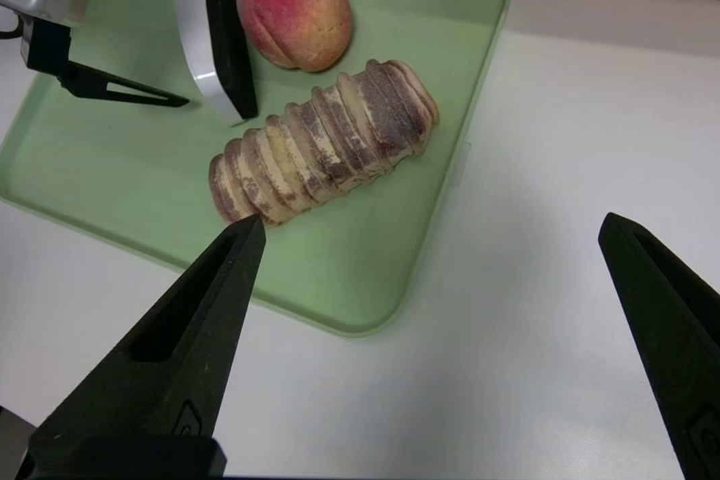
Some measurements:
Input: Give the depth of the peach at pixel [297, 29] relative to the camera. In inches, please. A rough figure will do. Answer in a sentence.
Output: It's 11 inches away.
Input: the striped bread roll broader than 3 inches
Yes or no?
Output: No.
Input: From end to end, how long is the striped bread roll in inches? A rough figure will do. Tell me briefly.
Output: 6 inches, roughly.
